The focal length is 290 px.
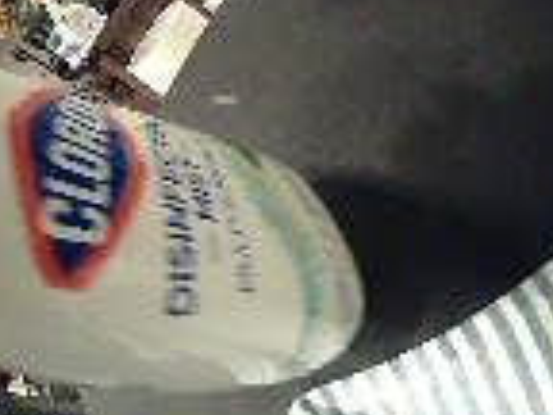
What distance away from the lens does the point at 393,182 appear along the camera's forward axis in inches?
5.76

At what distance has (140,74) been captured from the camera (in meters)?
0.75

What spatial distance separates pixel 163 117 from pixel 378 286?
31.2 centimetres

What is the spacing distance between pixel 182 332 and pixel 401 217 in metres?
0.11

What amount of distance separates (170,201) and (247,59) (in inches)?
8.93

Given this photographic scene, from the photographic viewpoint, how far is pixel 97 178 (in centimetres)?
7.2

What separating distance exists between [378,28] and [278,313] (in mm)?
192

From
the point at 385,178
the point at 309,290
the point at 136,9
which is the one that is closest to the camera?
the point at 309,290

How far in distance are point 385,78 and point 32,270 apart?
190 mm

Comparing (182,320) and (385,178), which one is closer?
(182,320)

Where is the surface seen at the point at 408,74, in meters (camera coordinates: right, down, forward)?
(0.082, -0.076, 0.152)

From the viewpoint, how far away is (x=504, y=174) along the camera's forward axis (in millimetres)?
112

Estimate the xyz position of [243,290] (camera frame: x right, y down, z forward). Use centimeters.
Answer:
(-1.0, 2.6, 9.1)

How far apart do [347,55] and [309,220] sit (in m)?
0.13

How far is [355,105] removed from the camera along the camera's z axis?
0.17 m

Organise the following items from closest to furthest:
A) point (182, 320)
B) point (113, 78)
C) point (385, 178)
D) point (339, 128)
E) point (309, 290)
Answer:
1. point (182, 320)
2. point (309, 290)
3. point (385, 178)
4. point (339, 128)
5. point (113, 78)

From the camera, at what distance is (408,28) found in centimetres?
15.8

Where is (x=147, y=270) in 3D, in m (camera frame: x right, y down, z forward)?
(-0.033, 0.018, 0.074)

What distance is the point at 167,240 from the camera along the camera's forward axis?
7.9 cm

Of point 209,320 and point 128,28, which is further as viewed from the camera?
point 128,28

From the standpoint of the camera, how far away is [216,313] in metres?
0.09

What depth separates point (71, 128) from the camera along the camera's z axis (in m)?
0.07

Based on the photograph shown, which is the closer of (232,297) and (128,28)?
(232,297)
